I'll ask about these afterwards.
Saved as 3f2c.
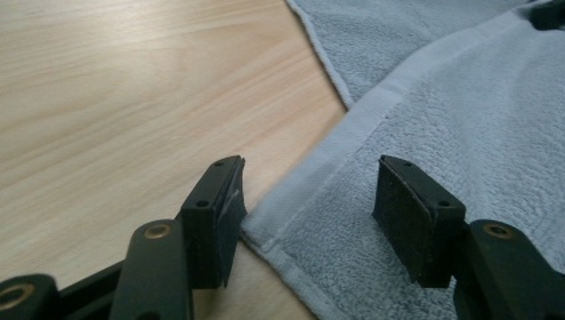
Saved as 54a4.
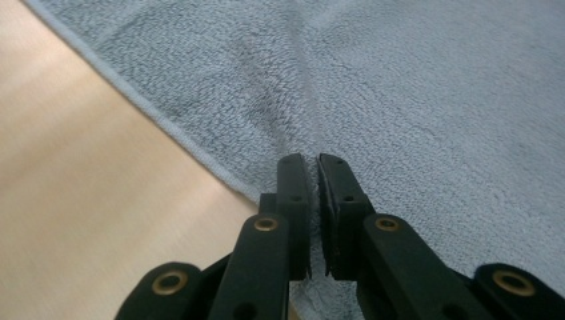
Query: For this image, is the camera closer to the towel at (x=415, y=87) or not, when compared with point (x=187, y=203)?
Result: No
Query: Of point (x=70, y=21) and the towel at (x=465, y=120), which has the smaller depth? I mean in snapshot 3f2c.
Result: point (x=70, y=21)
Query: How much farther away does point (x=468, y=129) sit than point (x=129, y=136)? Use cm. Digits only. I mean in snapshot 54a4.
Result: 4.5
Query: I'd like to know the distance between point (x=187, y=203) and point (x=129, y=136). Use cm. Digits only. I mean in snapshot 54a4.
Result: 4.4
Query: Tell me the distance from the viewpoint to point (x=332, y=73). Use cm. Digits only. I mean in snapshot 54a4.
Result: 17.0
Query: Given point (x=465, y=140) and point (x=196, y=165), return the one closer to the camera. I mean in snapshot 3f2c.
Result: point (x=196, y=165)
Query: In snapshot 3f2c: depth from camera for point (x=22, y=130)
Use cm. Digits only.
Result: 11.3
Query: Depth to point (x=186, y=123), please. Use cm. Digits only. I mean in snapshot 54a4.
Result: 13.2
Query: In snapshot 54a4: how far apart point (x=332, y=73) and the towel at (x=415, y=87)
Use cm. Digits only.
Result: 5.5
